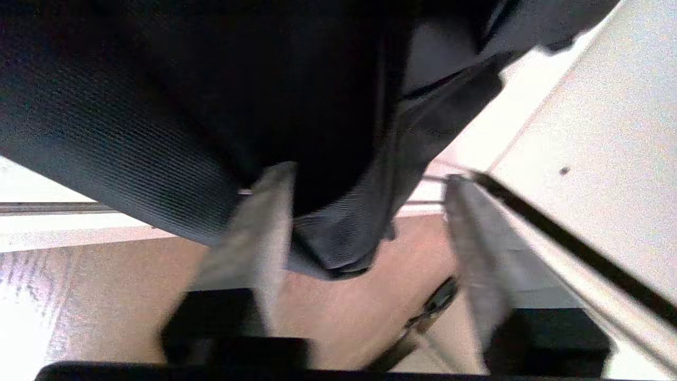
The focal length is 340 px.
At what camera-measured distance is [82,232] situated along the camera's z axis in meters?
0.240

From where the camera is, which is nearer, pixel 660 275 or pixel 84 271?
pixel 84 271

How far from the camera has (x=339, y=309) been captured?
2.628 ft

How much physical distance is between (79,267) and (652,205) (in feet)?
2.218

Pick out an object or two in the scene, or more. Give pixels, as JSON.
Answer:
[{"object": "bag", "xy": [212, 95]}]

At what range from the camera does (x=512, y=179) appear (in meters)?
0.587

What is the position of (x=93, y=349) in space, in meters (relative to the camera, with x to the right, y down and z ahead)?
(-0.233, 0.144, 0.321)

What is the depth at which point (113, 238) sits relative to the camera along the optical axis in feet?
0.860

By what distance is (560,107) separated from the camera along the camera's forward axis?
1.802 ft

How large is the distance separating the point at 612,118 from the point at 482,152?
192 mm

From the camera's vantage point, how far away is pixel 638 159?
0.489 m

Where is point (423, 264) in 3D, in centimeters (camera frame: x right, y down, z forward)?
(28.6, 22.8, 116.9)

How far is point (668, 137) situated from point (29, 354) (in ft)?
2.516

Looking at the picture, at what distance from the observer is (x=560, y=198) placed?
54.2 centimetres

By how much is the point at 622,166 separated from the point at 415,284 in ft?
2.997

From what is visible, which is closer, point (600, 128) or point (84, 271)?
point (84, 271)

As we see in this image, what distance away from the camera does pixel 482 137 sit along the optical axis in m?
0.502
